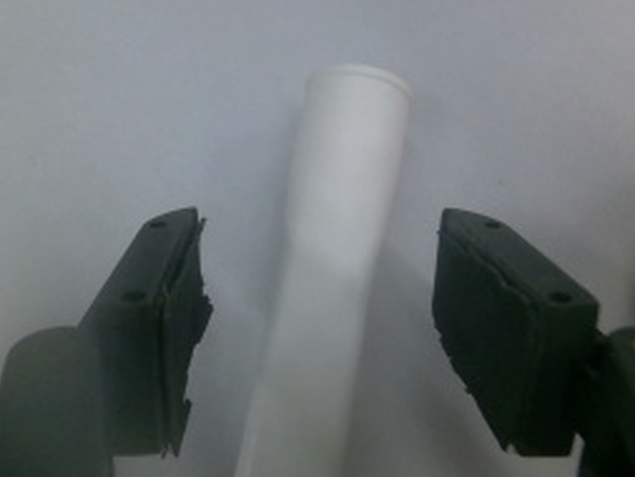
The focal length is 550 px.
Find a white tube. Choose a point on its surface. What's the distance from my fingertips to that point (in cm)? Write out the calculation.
Where the fingertips would meet: at (313, 246), depth ≈ 11.2 cm
White tube: at (355, 124), depth ≈ 11.5 cm
Ahead = object depth - fingertip depth = 11.5 - 11.2 = 0.3 cm
Right of the fingertips ≈ 0.9 cm
Down from the fingertips ≈ -2.6 cm
Distance = √(ahead² + right² + down²) = √(0.3² + 0.9² + (-2.6)²) = 2.8 cm
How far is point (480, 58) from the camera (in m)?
0.141
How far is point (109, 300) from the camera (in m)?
0.070
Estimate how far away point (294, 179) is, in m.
0.120
